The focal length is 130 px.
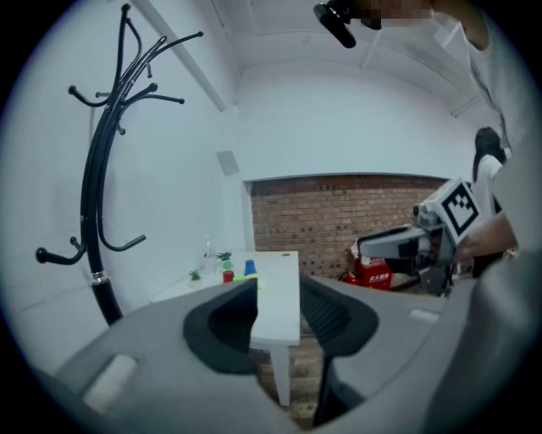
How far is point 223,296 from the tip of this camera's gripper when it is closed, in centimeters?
5.9

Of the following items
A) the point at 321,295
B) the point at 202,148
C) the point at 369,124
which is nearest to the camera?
the point at 321,295

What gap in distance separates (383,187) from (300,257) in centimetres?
115.1

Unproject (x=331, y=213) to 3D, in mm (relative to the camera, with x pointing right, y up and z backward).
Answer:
(552, 11, -1194)

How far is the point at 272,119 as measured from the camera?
1072 mm

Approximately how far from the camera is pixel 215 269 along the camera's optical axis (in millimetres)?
661

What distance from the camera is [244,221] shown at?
1.14 m

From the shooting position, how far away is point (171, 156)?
1.767 ft

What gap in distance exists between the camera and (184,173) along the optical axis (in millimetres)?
640

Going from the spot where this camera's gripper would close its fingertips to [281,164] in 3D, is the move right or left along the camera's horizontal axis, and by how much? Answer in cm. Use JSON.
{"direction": "right", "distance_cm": 4.8}

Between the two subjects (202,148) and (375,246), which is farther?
(202,148)

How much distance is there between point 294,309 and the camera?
1.233 ft

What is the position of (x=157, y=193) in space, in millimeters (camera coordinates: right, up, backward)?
(-549, 97, -471)

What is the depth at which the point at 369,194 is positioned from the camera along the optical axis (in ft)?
3.72

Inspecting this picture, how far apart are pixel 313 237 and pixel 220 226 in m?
0.87

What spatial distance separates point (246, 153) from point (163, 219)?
2.934 feet

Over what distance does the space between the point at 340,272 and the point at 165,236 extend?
4.858 feet

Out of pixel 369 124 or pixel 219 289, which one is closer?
pixel 219 289

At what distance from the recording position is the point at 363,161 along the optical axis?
99.9 cm

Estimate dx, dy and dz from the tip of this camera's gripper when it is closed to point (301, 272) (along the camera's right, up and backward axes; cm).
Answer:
(26.6, -54.6, -112.3)

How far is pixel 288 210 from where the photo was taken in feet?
4.10

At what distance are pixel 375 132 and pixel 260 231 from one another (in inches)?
61.80

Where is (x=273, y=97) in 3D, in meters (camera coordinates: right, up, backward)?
(-0.014, 1.224, -1.056)

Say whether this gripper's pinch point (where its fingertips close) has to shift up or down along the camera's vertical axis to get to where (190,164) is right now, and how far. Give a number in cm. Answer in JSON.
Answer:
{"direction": "up", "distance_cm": 36.4}

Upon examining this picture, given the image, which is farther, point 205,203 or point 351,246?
point 351,246

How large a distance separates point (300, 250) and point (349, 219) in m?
0.58

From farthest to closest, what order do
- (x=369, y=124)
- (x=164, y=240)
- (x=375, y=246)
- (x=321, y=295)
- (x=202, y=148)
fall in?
1. (x=369, y=124)
2. (x=202, y=148)
3. (x=164, y=240)
4. (x=375, y=246)
5. (x=321, y=295)
